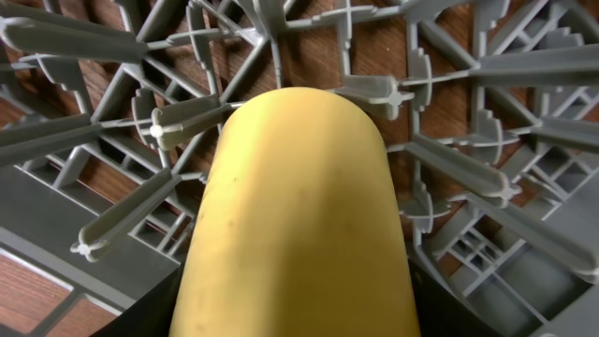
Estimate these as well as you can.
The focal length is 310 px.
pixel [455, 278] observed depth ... 22 cm.
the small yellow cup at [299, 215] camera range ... 7 cm.
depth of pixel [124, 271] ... 16 cm.
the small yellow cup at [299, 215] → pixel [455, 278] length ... 20 cm.
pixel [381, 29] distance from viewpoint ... 17 cm.
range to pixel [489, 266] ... 20 cm.
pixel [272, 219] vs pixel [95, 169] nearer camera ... Pixel [272, 219].
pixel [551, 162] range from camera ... 18 cm.
